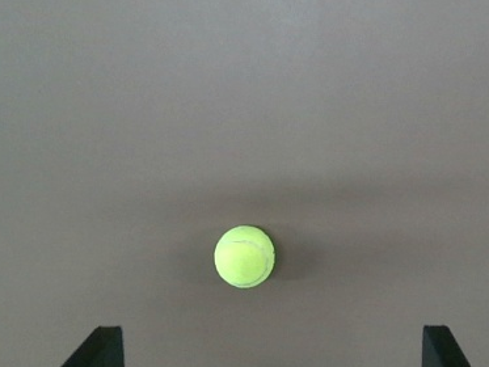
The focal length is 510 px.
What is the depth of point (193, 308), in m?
0.604
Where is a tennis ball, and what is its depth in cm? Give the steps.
Location: (244, 254)
Edge pixels: (245, 226), (245, 289)
Size in the image = 289 - 226 = 63 px
Real size ≈ 6.8 cm
Depth = focal length * real size / size in the image = 510 * 6.8 / 63 = 55.0 cm
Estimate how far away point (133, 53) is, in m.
0.562
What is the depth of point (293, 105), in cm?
57.7
